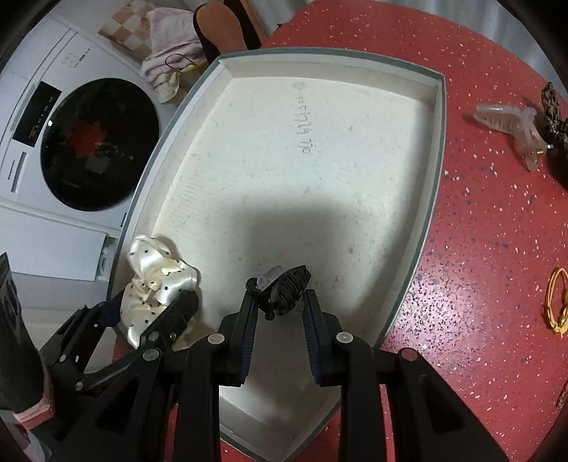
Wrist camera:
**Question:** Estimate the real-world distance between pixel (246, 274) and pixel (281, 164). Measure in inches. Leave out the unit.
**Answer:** 3.1

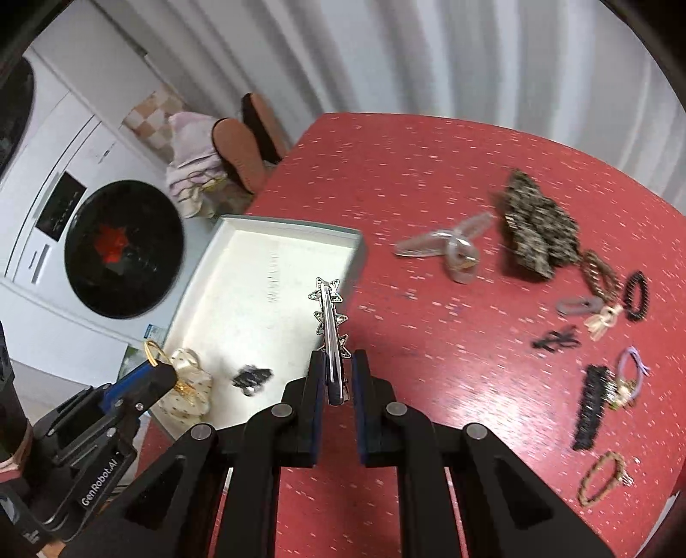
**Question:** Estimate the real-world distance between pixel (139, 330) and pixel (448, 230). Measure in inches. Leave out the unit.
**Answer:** 42.3

